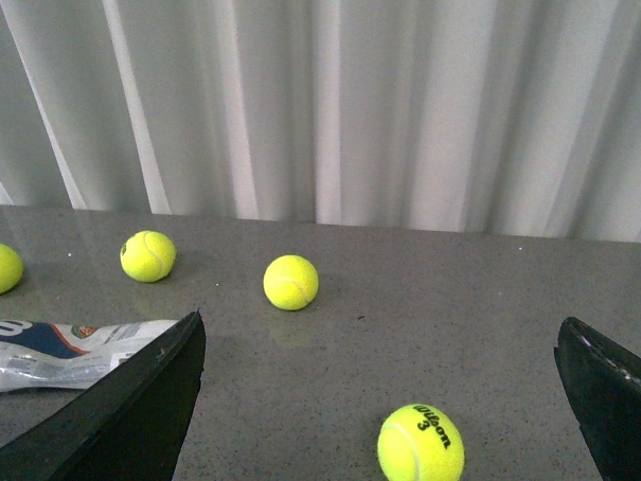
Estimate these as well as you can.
camera depth of the ball at column 420, row 448 (inches):
12.2
the ball at column 420, row 448 left/right from fingers (inches):
right: 2.0
gripper line to the ball at column 420, row 448, vertical (wrist cam) (inches):
down: 8.9
